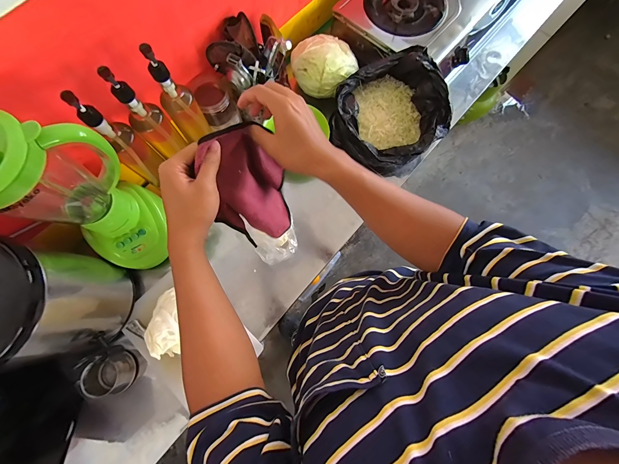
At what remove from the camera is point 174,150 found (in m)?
0.613

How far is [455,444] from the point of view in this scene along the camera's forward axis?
0.174 metres

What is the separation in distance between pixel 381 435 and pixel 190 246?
0.273 meters

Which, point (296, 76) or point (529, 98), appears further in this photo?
point (529, 98)

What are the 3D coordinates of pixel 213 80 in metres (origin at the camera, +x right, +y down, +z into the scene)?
(-0.232, -0.366, 0.641)

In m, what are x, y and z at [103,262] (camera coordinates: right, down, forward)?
(-0.463, 0.068, 0.599)

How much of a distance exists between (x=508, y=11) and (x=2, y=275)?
133.6 cm

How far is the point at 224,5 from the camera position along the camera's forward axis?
0.554 metres

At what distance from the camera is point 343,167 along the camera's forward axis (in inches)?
13.80

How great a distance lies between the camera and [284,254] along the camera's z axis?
0.587m

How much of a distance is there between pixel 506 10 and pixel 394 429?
1108 mm

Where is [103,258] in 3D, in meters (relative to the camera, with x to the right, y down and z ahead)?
(-0.469, 0.060, 0.607)

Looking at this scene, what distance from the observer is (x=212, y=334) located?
1.066 feet

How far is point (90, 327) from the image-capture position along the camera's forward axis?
1.854ft

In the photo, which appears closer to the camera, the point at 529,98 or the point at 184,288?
the point at 184,288

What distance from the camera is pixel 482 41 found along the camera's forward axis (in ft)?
2.574

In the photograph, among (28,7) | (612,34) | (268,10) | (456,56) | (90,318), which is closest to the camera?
(28,7)

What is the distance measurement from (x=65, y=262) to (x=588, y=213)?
7.287 feet

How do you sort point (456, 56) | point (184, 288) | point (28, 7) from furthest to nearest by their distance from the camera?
point (456, 56) → point (28, 7) → point (184, 288)

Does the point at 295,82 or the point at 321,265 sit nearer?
the point at 321,265

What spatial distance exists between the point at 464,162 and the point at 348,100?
1205 mm

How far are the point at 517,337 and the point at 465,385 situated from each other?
0.188 feet

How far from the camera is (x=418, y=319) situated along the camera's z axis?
0.935ft
